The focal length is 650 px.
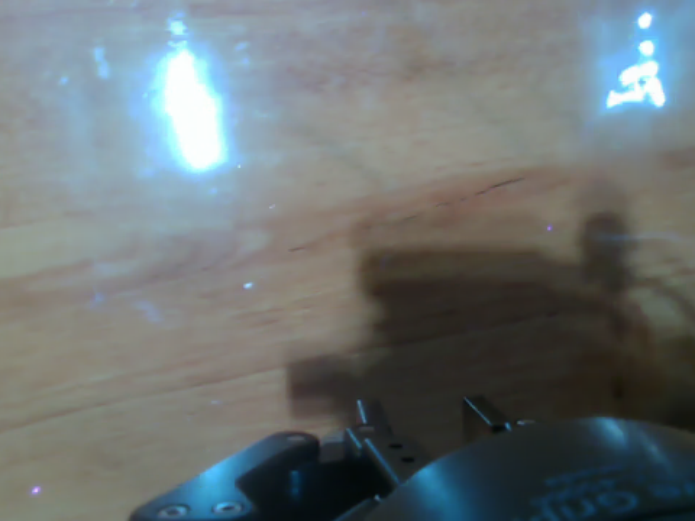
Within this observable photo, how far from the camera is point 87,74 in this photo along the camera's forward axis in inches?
12.61

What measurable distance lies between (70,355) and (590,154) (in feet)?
0.961

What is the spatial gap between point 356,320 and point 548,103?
15.1cm

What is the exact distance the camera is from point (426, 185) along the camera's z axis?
34.7 cm

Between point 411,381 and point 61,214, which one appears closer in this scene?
point 61,214

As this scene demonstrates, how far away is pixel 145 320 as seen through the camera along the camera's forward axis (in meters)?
0.338

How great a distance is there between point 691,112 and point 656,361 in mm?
136

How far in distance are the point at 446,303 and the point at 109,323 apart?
0.179 meters

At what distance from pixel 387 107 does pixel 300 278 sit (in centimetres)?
9.9

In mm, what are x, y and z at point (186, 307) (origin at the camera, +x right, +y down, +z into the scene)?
(-85, 25, 340)

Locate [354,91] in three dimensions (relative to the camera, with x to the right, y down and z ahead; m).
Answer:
(0.003, -0.086, 0.337)

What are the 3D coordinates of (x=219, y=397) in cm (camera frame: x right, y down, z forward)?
(-6.9, 7.3, 34.8)

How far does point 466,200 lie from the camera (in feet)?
1.148

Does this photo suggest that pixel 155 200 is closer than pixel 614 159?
Yes

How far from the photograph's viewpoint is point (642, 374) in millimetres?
374

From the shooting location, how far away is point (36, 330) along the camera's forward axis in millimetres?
332

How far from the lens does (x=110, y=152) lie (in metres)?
0.326

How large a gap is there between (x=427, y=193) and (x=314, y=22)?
0.104m

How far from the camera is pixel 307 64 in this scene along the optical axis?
0.332 meters

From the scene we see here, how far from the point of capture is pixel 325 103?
336 mm

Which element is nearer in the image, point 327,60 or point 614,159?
point 327,60
